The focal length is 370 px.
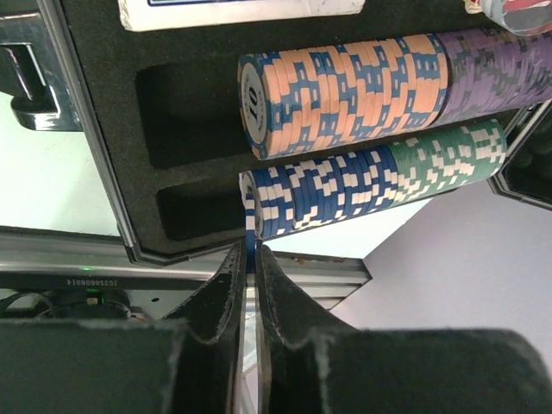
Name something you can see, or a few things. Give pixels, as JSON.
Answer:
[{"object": "blue chip", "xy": [247, 226]}]

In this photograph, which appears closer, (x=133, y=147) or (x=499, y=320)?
(x=133, y=147)

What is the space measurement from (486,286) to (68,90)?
0.38m

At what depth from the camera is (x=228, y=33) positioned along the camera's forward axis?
104 millimetres

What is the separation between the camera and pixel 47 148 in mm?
168

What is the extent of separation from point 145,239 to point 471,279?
1.084 ft

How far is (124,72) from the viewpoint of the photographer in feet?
0.34

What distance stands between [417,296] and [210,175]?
0.34 meters

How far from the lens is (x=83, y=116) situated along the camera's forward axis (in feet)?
0.35

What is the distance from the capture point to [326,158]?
0.17 metres

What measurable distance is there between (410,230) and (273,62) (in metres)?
0.35

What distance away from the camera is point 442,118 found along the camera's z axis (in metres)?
0.15

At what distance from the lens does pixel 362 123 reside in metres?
0.13

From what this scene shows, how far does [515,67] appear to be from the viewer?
5.73 inches

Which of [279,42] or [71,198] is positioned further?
[71,198]

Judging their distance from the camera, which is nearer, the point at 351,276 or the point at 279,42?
the point at 279,42

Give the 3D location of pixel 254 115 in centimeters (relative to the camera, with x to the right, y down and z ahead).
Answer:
(-0.8, -3.3, 13.3)

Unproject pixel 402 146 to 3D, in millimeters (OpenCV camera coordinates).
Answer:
(59, -28, 178)
